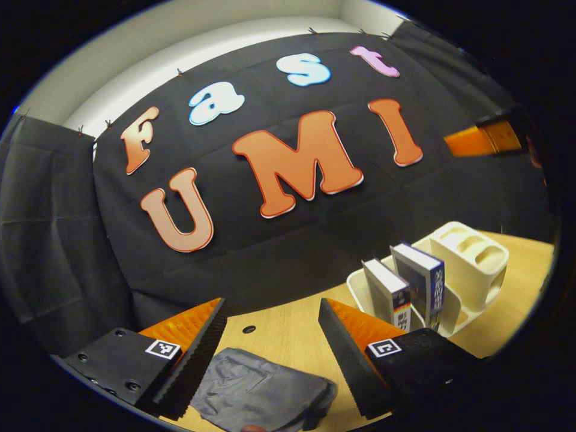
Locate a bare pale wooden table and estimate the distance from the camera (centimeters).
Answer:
(282,336), 50.0 centimeters

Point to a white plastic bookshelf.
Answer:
(477,264)

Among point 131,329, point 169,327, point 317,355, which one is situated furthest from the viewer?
point 131,329

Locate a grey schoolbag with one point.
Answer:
[261, 390]

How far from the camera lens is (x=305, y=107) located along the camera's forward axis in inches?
23.37

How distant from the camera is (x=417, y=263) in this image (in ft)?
0.83

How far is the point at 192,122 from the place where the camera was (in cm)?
59.3

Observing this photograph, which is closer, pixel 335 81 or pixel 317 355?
pixel 317 355

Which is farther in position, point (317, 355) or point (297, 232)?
point (297, 232)

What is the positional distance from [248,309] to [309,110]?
0.93 metres

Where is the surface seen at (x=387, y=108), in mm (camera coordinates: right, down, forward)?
(410, -485, 577)

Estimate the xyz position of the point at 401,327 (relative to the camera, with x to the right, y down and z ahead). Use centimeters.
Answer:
(19.4, 20.2, 22.2)

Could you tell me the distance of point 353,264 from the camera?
0.71 metres

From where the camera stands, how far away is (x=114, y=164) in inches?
24.75

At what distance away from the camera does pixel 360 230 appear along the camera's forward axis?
2.221ft

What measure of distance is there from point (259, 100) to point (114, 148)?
773 mm

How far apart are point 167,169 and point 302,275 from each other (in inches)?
27.97

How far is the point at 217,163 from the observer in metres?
0.61

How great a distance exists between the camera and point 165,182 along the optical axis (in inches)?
24.87

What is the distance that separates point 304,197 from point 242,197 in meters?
0.21
